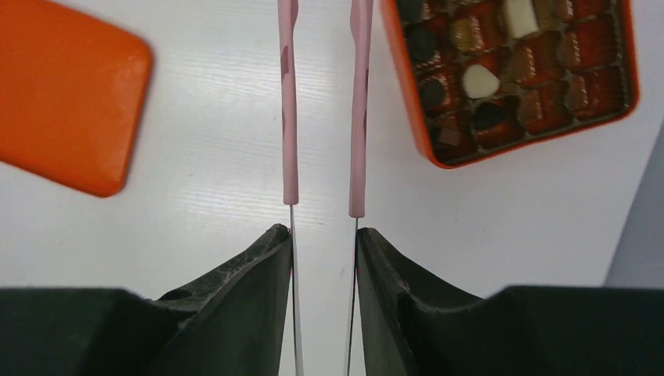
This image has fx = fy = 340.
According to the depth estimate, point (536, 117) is 308 millimetres from the camera.
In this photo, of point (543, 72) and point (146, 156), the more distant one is point (146, 156).
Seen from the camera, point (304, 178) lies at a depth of 380 millimetres.
